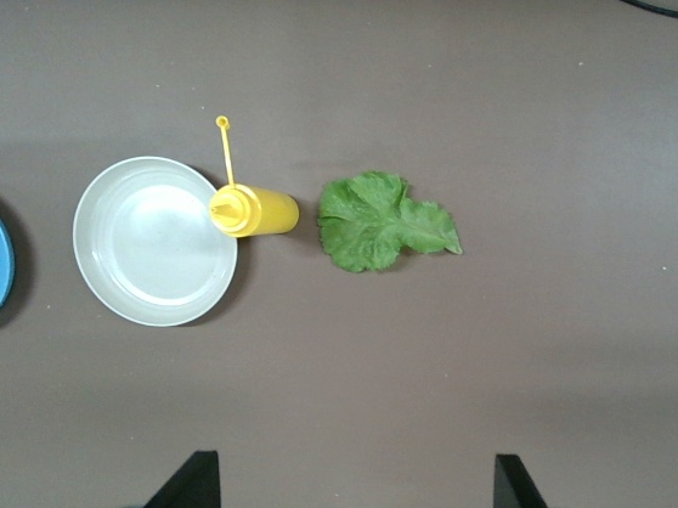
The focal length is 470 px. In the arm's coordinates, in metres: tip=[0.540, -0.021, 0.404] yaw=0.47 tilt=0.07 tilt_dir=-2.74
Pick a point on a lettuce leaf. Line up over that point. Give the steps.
Lettuce leaf: at (371, 219)
Spot straight below the gripper: (401, 305)
Error right in the picture ~ -0.034 m
Error up in the picture ~ 0.103 m
Picture right, in the arm's axes = (cos(yaw), sin(yaw)) = (cos(0.47), sin(0.47)) = (0.892, 0.453)
Picture up, in the arm's axes = (-sin(yaw), cos(yaw)) = (-0.453, 0.892)
Move = error right * picture right + error up * picture up = -0.034 * (0.892, 0.453) + 0.103 * (-0.453, 0.892) = (-0.077, 0.076) m
Target = tip + move = (0.540, -0.021) + (-0.077, 0.076) = (0.463, 0.055) m
Distance to move = sqrt((-0.077)**2 + 0.076**2) = 0.108 m
Already lined up (within 0.02 m)? 0.108 >= 0.02, so no
